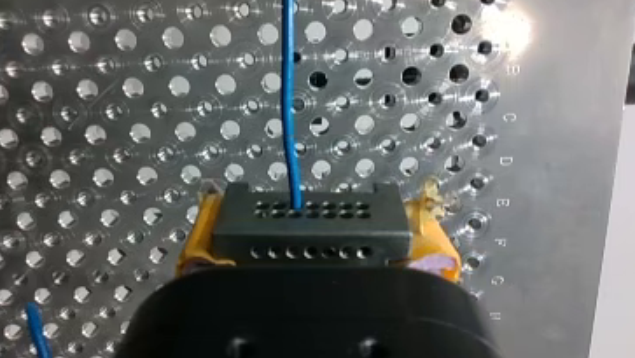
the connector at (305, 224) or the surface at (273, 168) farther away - The surface at (273, 168)
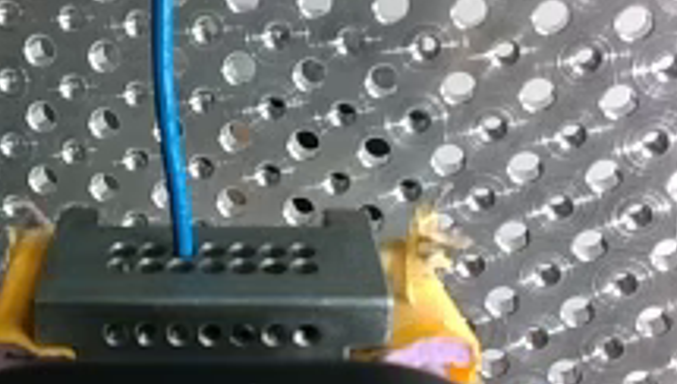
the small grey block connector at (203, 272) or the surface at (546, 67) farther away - The surface at (546, 67)
